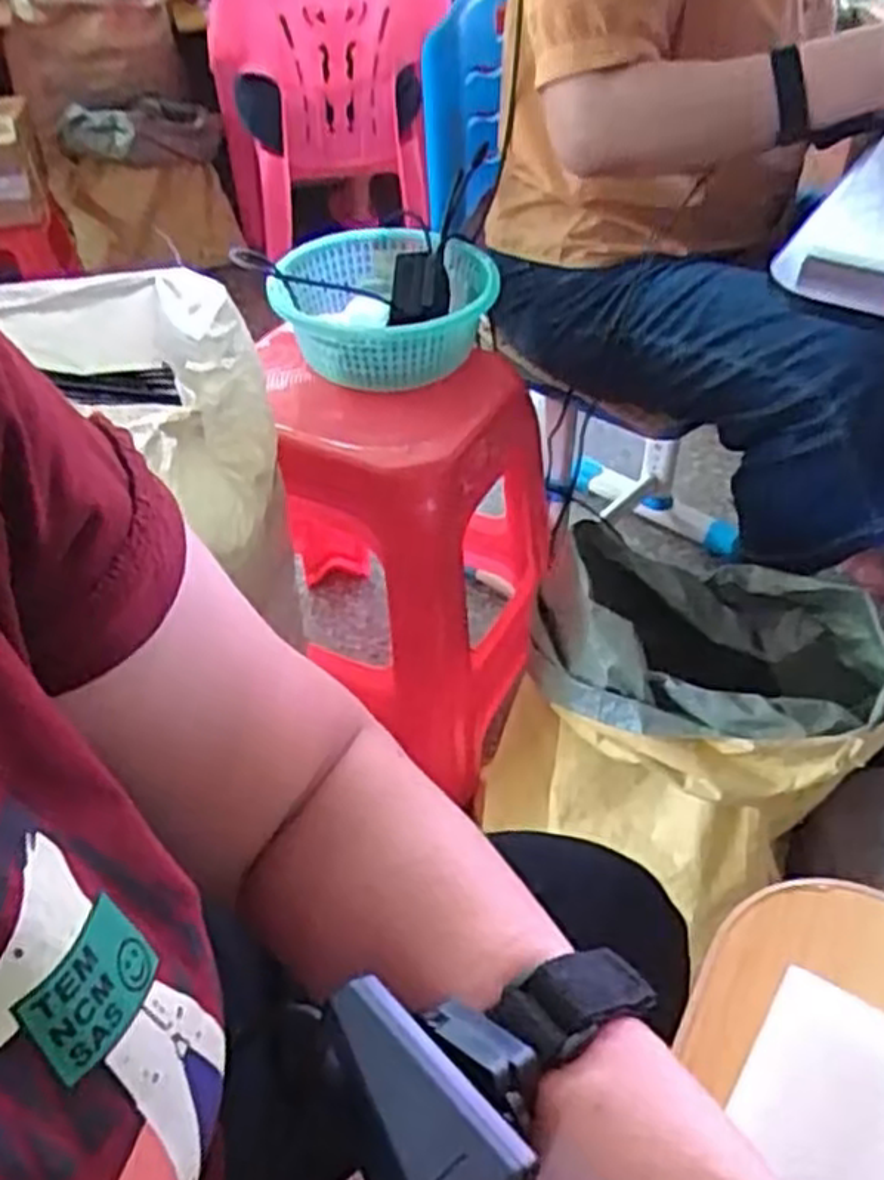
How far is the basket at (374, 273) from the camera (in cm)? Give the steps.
Opposite edges: (265, 292), (499, 292)
Physical size ≈ 25.3 cm
Size in pixels = 499 − 265 = 234 px
Focal length ≈ 950 px
Depth = focal length × physical size / size in pixels = 950 × 25.3 / 234 = 102.7 cm
